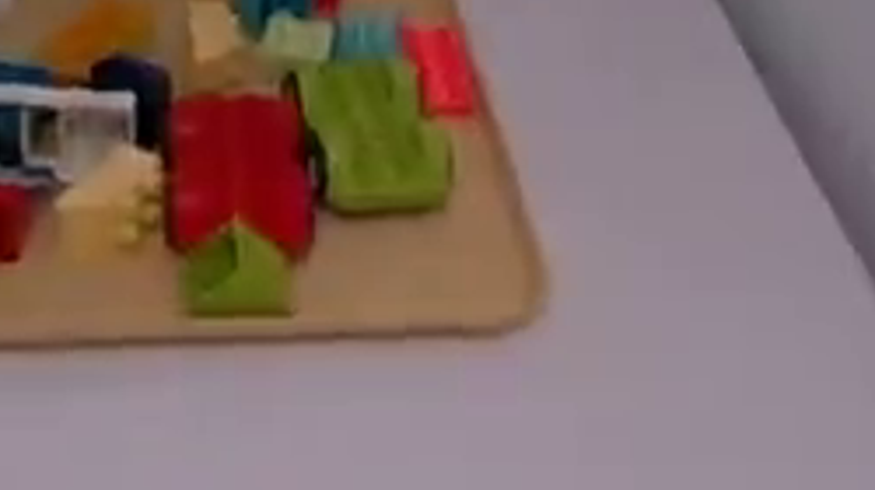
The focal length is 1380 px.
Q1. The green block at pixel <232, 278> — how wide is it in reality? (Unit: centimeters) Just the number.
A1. 4.2

